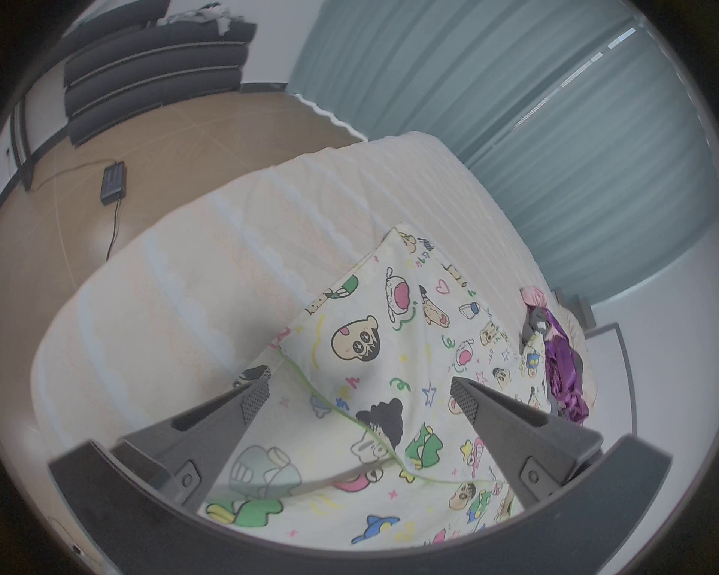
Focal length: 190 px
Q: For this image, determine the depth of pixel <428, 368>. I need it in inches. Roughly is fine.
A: 7 inches
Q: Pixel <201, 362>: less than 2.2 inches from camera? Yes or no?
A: No
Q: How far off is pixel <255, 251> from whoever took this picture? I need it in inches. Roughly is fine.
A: 6 inches
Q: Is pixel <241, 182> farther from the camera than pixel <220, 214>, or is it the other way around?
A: Pixel <241, 182>
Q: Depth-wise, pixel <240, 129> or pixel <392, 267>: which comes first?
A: Pixel <392, 267>
